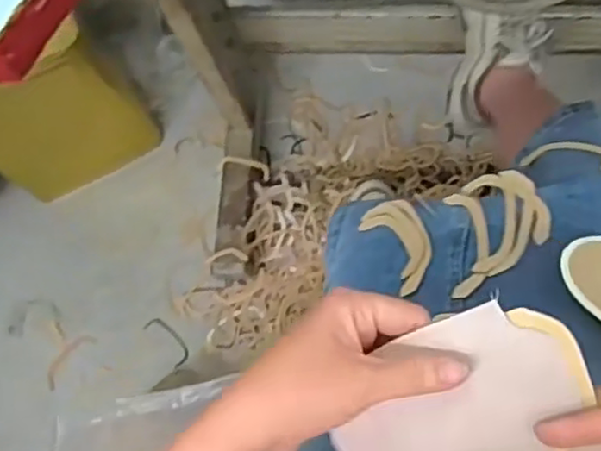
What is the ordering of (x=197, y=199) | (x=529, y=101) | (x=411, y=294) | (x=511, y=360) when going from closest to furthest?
(x=511, y=360), (x=411, y=294), (x=529, y=101), (x=197, y=199)

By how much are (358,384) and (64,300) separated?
905mm

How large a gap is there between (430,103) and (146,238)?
53.2 cm

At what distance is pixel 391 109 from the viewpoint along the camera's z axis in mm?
1155

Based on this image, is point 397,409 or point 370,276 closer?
point 397,409

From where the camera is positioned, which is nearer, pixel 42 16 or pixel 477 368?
pixel 477 368

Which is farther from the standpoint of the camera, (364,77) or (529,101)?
(364,77)

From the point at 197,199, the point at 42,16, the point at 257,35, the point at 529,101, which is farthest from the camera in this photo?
the point at 197,199

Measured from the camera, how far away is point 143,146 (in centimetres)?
119.6

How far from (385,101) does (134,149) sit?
44.2 centimetres

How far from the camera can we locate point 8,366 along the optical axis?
1.110 metres

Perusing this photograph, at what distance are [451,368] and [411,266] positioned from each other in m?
0.205

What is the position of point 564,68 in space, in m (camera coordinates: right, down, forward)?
(0.407, -0.243, 0.994)

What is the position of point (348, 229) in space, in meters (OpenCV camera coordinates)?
(0.043, 0.004, 0.592)

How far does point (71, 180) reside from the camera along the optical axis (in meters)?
1.186

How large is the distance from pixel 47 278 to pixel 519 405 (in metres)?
0.966

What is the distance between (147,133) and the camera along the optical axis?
1.195 meters

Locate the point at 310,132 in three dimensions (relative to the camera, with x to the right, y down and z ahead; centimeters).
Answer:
(1.9, -16.2, 116.4)

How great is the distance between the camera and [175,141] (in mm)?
1194

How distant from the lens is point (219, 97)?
1012mm

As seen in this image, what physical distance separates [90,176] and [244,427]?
3.153 feet

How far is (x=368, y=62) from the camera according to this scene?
117.5 cm

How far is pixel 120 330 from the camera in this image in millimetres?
1109
